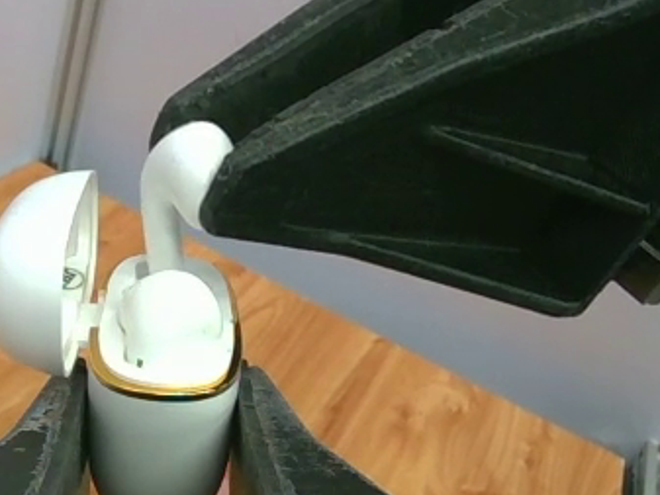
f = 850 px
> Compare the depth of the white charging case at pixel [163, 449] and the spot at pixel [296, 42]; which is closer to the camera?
white charging case at pixel [163, 449]
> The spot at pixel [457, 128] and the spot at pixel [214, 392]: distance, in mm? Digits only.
60
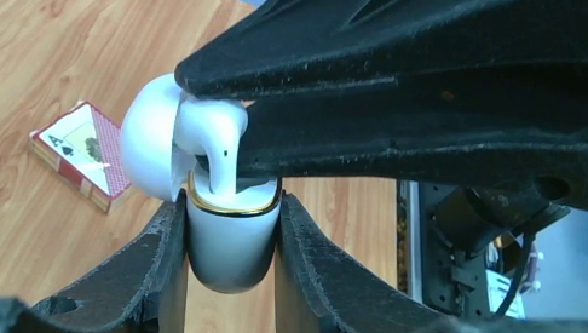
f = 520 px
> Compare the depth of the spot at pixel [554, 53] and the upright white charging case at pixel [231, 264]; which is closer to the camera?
spot at pixel [554, 53]
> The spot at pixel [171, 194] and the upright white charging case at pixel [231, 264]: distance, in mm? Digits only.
22
